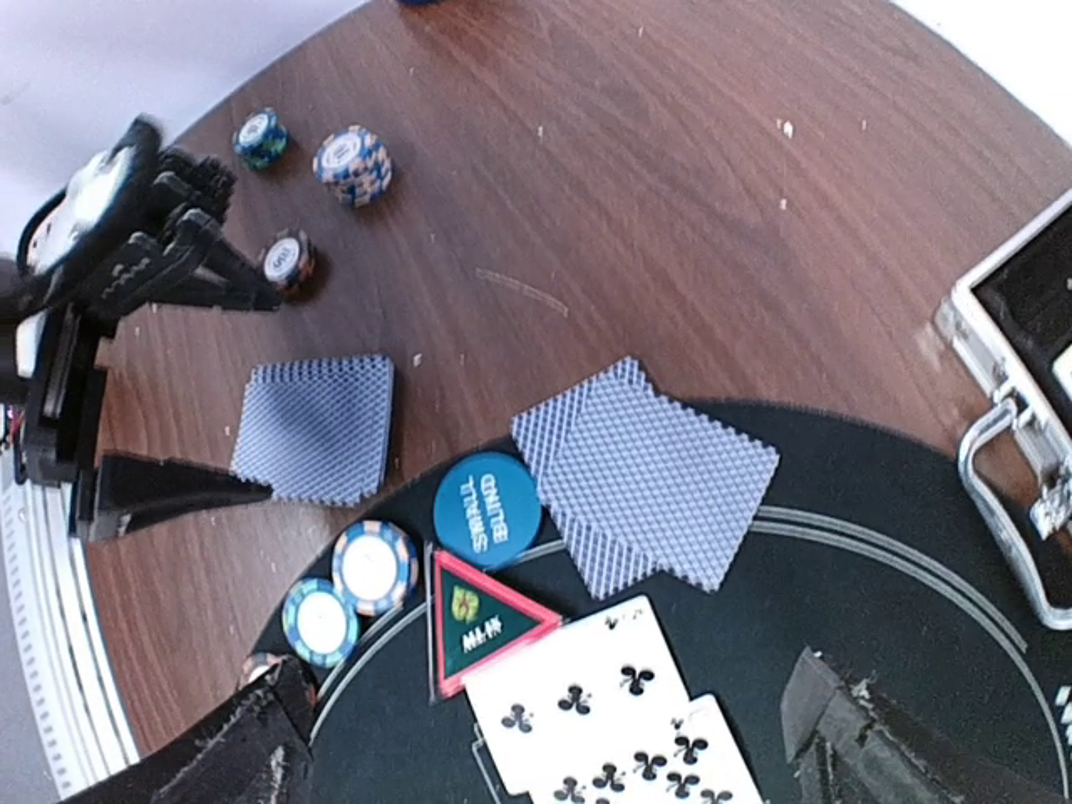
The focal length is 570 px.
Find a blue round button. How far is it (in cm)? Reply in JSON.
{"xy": [489, 511], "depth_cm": 23.8}
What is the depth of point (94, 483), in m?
0.169
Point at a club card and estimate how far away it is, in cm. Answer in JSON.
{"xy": [605, 674], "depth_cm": 20.9}
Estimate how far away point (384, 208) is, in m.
0.315
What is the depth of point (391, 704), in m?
0.223
